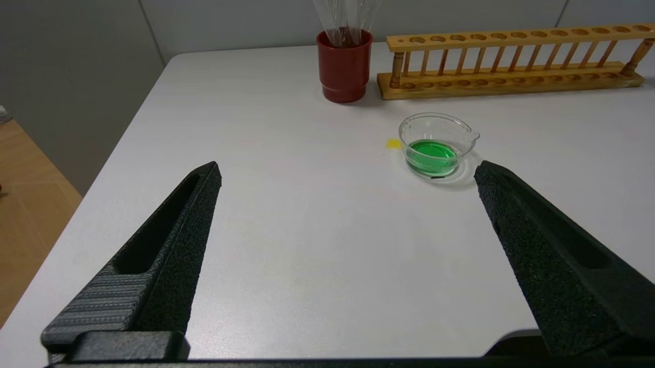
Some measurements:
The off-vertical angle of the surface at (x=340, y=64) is 4°.
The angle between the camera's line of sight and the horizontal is 46°.
